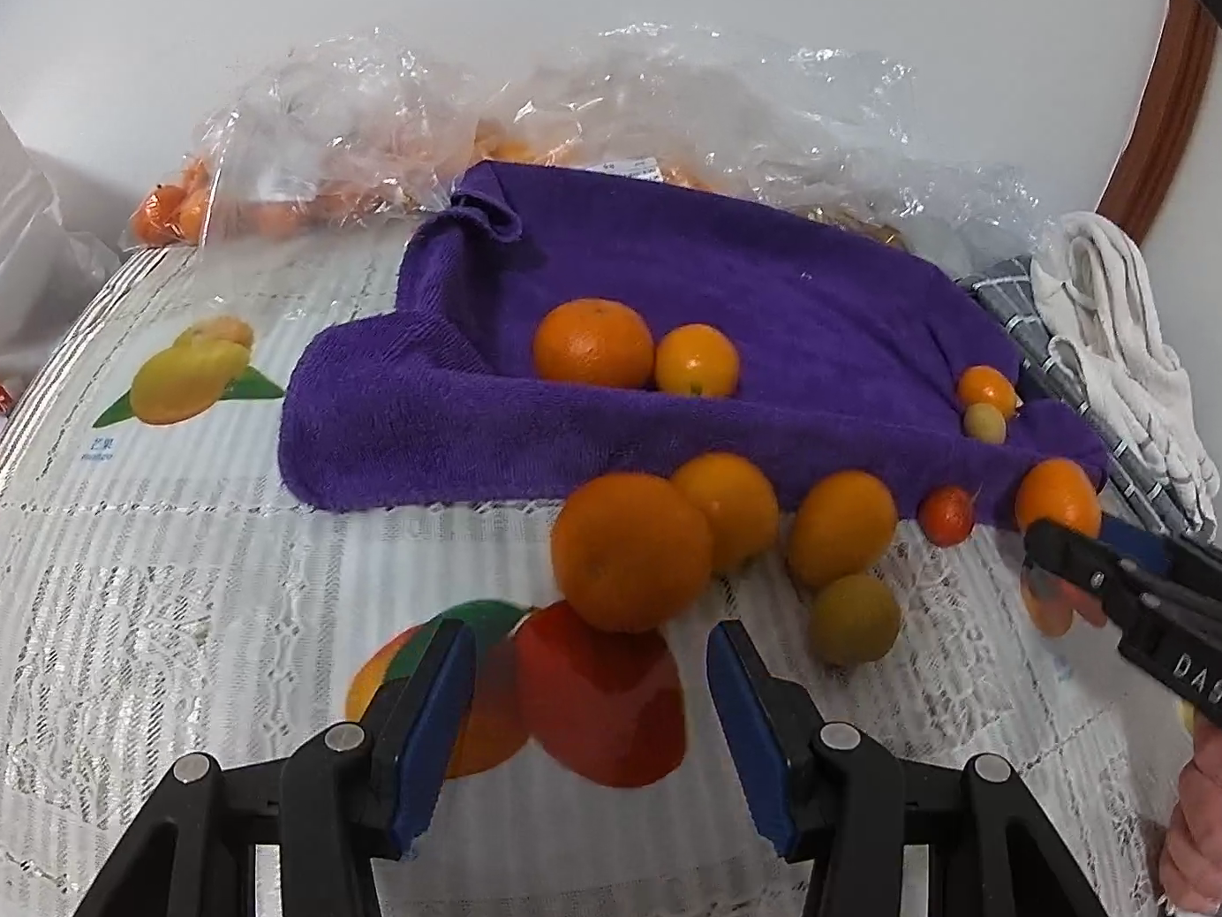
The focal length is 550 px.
Q: If a vertical line swept across the image from right to left, which would it hit last: the orange at (x=631, y=549) or the small yellow-green fruit at (x=856, y=616)?
A: the orange
Q: For a narrow frame that holds only half the photo, left or right, which half should go in so the small yellow-green fruit at (x=856, y=616) is included?
A: right
Q: Taking x to grow rightward, would the offset dx = x_object - x_centre for the purple cloth at (x=425, y=401) be negative or positive?
A: negative
Q: Which side edge of the image is the purple cloth at (x=425, y=401) not close to, left or right?
A: right
